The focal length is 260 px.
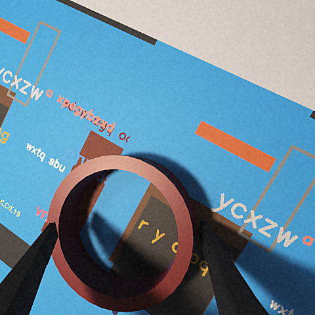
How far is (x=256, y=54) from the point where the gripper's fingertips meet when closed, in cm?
13.0

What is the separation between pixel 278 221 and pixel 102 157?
0.363 feet

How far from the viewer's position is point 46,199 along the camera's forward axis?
0.194 metres

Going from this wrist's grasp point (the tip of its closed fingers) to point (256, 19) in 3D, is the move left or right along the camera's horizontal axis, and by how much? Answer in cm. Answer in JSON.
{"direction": "right", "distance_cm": 7.7}

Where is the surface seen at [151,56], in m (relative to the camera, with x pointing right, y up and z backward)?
(-0.004, 0.067, -0.176)

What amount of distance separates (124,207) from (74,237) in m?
0.041

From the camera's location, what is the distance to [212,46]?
16.7 centimetres

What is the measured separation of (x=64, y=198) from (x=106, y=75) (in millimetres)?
88

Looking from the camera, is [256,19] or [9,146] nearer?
[256,19]

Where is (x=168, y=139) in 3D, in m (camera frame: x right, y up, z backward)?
(0.007, 0.012, -0.173)

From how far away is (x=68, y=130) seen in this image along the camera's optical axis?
0.622 ft

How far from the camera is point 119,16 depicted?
7.12 inches

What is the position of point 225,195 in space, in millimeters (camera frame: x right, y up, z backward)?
(42, -24, -165)

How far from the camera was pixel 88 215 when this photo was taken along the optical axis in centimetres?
18.6

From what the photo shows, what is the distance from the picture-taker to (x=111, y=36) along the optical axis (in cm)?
18.2

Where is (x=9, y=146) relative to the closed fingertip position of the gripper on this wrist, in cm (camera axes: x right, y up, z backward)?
(-9.7, 5.2, -4.0)

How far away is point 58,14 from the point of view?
19.1 centimetres

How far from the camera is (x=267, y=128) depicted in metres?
0.159

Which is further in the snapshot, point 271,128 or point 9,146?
point 9,146

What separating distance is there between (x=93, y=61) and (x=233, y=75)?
0.096 metres

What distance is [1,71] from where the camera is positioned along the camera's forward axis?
7.99 inches

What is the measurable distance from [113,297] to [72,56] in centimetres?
16.3
